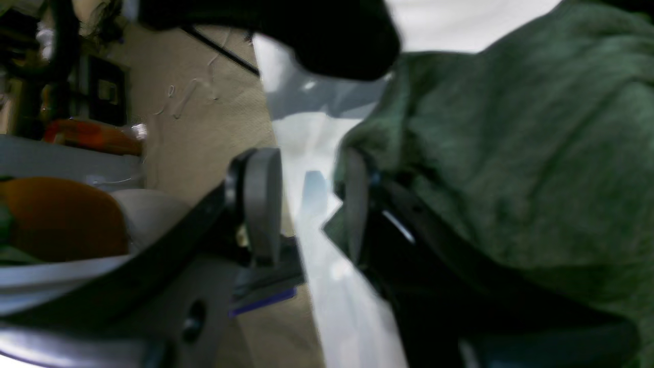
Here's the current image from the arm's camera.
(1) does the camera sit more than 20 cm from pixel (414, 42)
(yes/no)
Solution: no
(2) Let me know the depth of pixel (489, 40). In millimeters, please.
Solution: 135 mm
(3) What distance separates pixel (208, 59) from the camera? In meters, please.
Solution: 1.41 m
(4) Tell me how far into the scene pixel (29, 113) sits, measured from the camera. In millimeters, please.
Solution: 1499 mm
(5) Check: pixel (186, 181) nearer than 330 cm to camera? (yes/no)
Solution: yes
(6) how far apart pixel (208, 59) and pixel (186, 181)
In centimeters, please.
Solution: 63 cm
